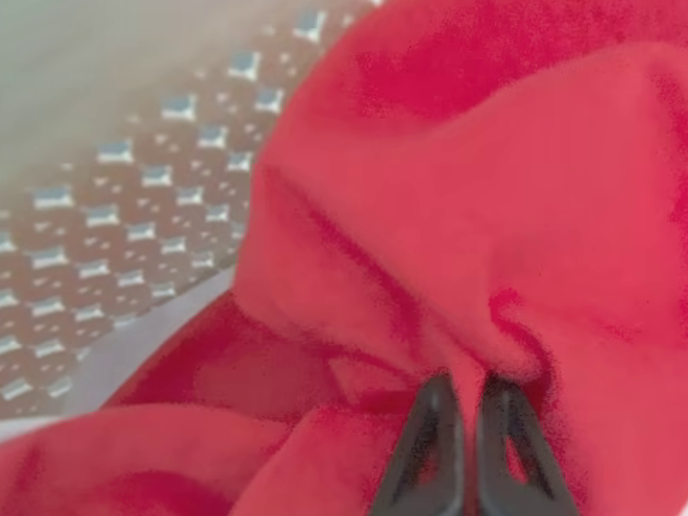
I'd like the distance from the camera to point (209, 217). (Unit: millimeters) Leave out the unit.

170

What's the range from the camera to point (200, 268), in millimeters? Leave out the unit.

181

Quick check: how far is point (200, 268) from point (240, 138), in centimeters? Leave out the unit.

3.9

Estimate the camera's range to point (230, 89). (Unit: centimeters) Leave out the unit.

14.8

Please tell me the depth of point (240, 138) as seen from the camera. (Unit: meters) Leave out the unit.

0.158

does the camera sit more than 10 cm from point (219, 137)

yes

